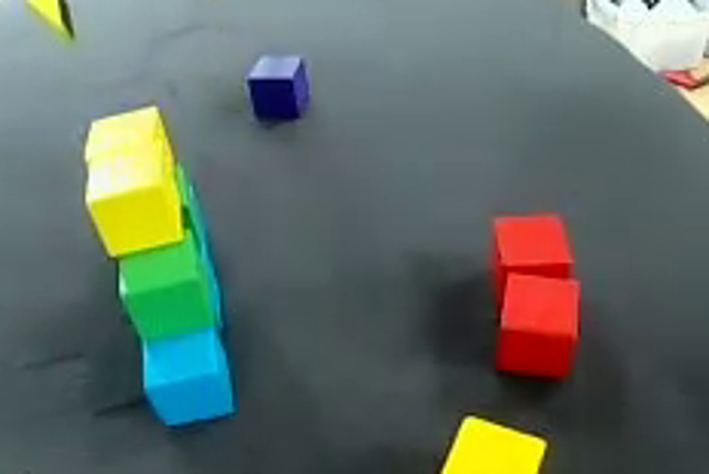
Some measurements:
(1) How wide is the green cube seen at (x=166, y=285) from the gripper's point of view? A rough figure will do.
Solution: 4 cm
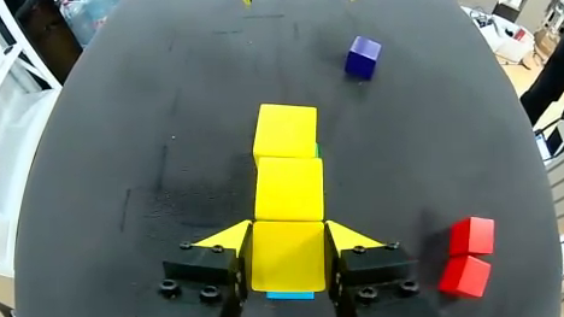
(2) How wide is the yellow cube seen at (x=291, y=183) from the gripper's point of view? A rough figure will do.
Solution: 3 cm
